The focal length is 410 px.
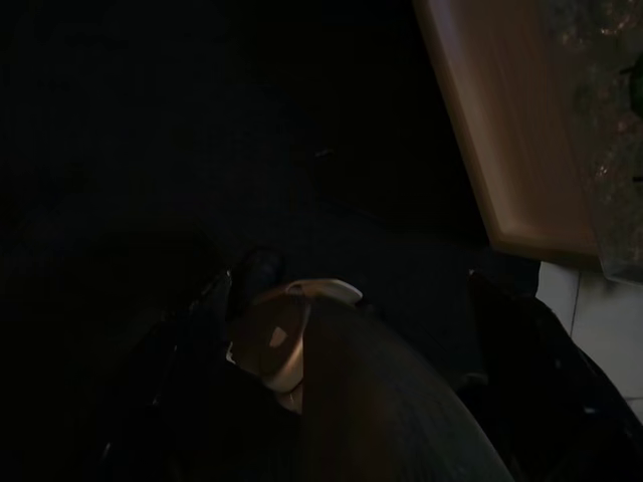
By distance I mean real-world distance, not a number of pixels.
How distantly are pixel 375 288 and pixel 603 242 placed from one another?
1.143ft

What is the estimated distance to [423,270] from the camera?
0.705 metres

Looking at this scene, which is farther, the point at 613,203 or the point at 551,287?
the point at 551,287

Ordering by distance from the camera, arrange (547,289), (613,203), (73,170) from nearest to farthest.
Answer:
1. (613,203)
2. (73,170)
3. (547,289)

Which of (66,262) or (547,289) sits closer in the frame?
(66,262)

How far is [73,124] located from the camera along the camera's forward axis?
1.697 feet

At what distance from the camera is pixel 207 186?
1.889 feet

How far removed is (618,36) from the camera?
1.018ft

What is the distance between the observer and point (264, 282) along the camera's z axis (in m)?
0.594

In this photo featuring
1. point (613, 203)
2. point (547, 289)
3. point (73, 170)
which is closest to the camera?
point (613, 203)

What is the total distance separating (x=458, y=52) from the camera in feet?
1.829

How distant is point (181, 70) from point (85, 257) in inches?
11.17

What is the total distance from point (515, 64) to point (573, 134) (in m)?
0.139

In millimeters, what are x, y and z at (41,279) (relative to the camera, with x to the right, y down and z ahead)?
(-370, 51, 518)

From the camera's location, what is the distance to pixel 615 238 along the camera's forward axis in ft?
1.269

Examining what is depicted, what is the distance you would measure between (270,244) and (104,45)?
13.56 inches

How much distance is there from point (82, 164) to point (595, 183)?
0.595 metres

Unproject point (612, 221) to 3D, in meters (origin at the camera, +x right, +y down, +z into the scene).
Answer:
(0.273, -0.018, 0.382)

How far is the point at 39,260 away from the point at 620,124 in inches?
25.69

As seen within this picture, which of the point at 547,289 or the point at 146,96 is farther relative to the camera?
the point at 547,289

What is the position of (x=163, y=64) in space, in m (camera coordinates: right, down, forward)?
(-0.221, -0.238, 0.542)

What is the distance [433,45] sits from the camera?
594 millimetres

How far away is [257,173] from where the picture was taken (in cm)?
59.7
